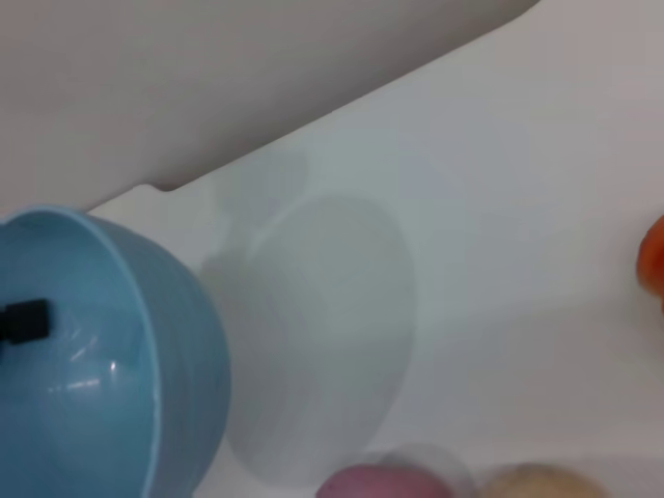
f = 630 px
The point at (596, 93) sits 27.9 cm from the camera.
From the lens, the point at (604, 458) is about 22.6 cm away.
Of the point at (115, 184) and the point at (288, 358), the one in front from the camera's view is the point at (288, 358).
The range offset of the point at (177, 178) beyond the point at (38, 30) is 15.0 cm.
Seen from the camera, the point at (599, 382) lies at a depth of 23.5 cm.
The real-world distance between the point at (177, 178) and the point at (599, 382) is approximately 38.8 cm.
The distance of the point at (38, 30) from the point at (596, 93) is about 31.4 cm.
The point at (604, 458) and the point at (288, 358) are 17.6 cm apart.
